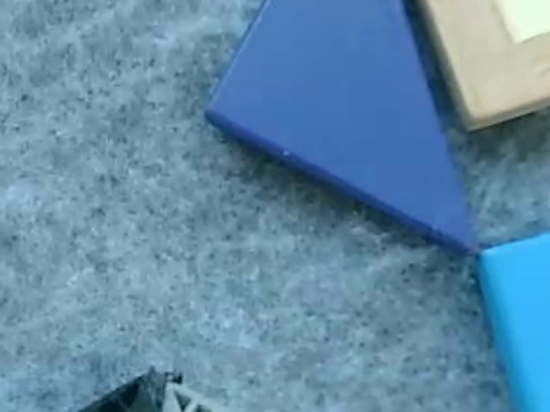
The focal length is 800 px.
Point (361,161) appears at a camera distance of 4.9 inches.
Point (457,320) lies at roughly 5.0 inches from the camera.
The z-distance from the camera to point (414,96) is 4.9 inches.
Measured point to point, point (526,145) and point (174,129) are 2.2 inches apart.
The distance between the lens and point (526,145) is 5.1 inches.
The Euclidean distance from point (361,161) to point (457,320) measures 1.2 inches.
